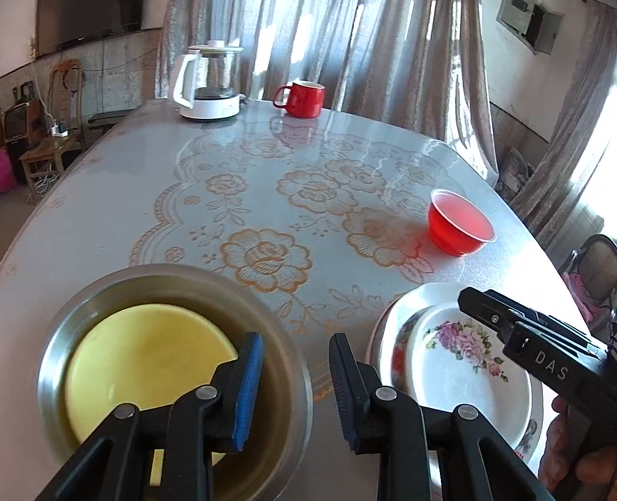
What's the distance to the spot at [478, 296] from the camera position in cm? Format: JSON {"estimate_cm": 15.9}
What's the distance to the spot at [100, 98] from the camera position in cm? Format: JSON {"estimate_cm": 134.7}
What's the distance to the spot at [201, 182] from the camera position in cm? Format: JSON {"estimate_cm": 34.9}
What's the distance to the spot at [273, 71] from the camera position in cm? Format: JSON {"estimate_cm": 146.8}
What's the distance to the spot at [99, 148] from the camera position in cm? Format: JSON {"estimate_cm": 38.0}
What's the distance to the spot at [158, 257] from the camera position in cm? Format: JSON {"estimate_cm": 24.4}
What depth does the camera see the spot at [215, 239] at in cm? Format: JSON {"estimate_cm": 28.0}
